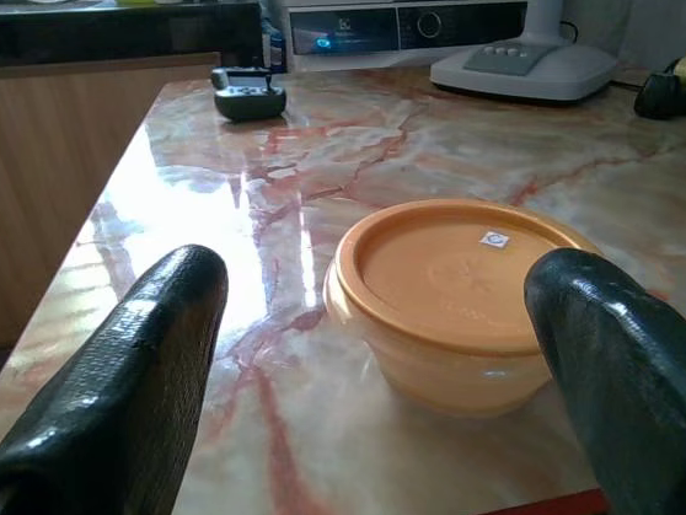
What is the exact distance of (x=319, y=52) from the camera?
995 mm

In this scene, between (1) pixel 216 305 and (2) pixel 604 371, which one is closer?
(2) pixel 604 371

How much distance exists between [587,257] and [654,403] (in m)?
0.04

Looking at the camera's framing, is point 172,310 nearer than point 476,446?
Yes

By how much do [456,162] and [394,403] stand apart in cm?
31.3

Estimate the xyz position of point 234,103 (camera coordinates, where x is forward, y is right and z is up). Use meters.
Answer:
(0.613, -0.134, 0.191)

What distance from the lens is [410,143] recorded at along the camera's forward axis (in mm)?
538

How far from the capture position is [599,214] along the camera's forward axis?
1.256 ft

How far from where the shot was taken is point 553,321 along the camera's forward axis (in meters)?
0.09

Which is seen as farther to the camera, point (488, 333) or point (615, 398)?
point (488, 333)

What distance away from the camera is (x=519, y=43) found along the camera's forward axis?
0.74 meters

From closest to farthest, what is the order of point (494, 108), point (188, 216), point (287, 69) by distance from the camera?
1. point (188, 216)
2. point (494, 108)
3. point (287, 69)

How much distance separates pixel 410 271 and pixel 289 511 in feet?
0.37

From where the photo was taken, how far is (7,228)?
1.15m

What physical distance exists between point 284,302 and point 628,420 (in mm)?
238

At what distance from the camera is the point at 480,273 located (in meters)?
0.23

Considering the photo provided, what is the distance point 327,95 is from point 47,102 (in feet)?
2.16

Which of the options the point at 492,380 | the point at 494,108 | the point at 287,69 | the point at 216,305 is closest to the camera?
the point at 216,305

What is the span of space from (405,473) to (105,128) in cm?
109.1

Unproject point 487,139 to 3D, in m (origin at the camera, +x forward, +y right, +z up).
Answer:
(0.540, 0.158, 0.129)

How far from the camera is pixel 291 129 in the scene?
23.26 inches

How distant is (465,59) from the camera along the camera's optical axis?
28.89 inches

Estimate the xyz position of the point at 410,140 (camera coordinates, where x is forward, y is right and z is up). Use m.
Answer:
(0.542, 0.074, 0.128)
